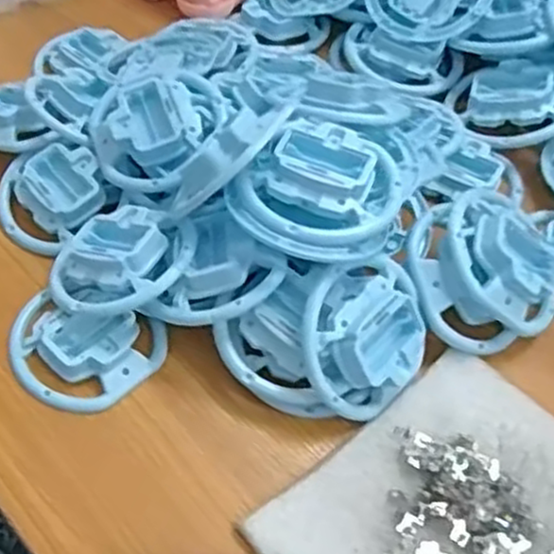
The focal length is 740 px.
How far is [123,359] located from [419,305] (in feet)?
0.647

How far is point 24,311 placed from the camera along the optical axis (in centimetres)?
48.8

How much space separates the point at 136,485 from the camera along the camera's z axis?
435 mm

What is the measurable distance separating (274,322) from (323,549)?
135mm

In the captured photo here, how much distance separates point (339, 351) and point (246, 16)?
0.379 m

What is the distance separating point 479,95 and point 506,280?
20.2 centimetres

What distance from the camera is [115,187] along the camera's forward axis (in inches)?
21.35

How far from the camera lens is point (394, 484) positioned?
45.2cm

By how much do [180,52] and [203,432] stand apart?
1.076 ft

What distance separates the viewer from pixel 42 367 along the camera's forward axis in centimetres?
47.3

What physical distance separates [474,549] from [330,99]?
300mm

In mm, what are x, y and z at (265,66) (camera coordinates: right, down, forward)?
(-13, -181, 659)

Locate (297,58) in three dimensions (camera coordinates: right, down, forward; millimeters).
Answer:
(14, -191, 671)

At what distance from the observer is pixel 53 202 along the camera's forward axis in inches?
20.43

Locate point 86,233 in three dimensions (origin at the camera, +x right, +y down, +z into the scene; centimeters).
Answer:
(-13.0, -3.0, 49.3)

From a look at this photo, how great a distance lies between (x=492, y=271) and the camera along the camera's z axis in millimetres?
510

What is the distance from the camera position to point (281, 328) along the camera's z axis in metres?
0.462

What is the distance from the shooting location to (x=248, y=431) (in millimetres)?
469
